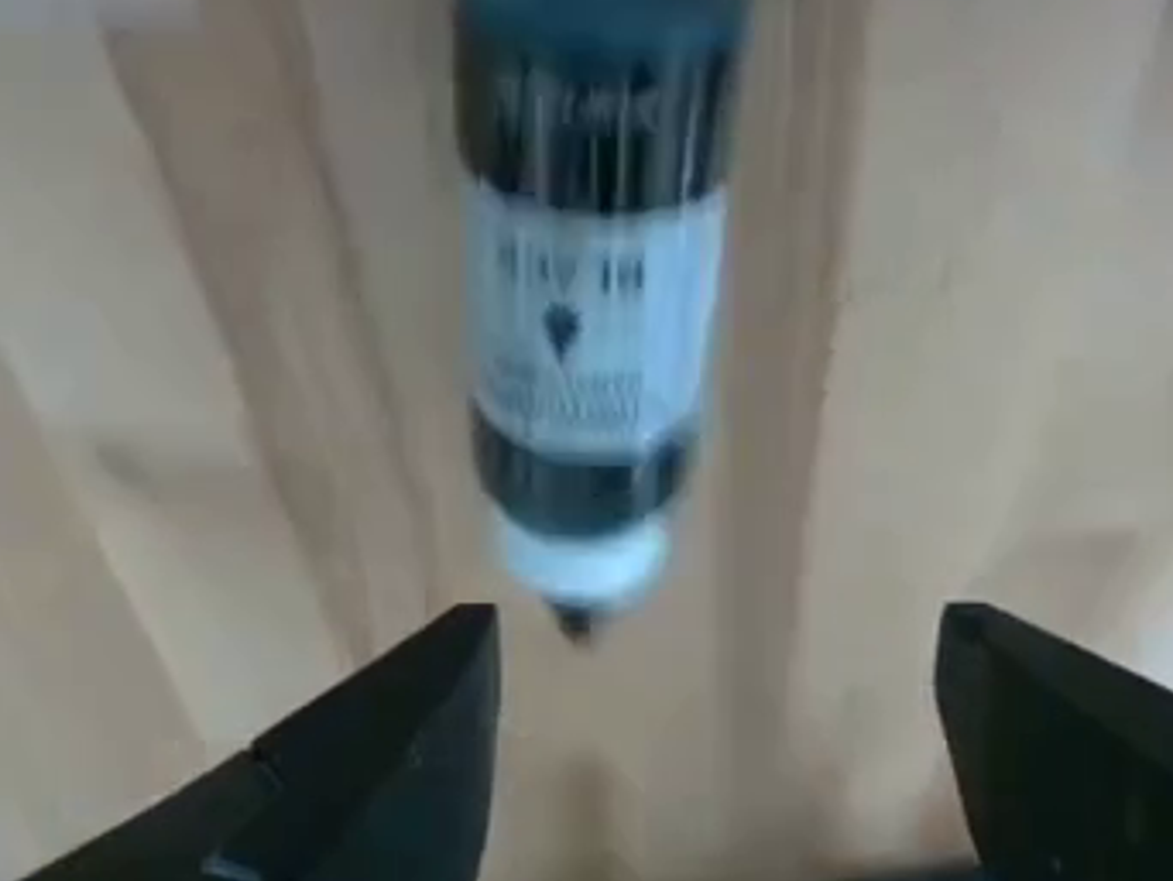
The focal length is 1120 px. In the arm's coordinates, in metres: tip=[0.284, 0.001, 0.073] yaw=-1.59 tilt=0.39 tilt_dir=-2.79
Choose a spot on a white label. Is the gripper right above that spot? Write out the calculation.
White label: pixel (591, 310)
Going straight down, the gripper lands at: (663, 357)
Gap right in the image ≈ -0.009 m
Gap up in the image ≈ 0.009 m
Image right, in the arm's axes = (cos(yaw), sin(yaw)) = (cos(-1.59), sin(-1.59)) = (-0.019, -1.000)
Image up, in the arm's axes = (-sin(yaw), cos(yaw)) = (1.000, -0.019)
Move = gap right × image right + gap up × image up = -0.009 × (-0.019, -1.000) + 0.009 × (1.000, -0.019) = (0.009, 0.009) m
New position = tip + move = (0.284, 0.001) + (0.009, 0.009) = (0.293, 0.010) m
Distance to move = √(0.009² + 0.009²) = 0.013 m
Lined up (within 0.02 m)? 0.013 < 0.02, so yes
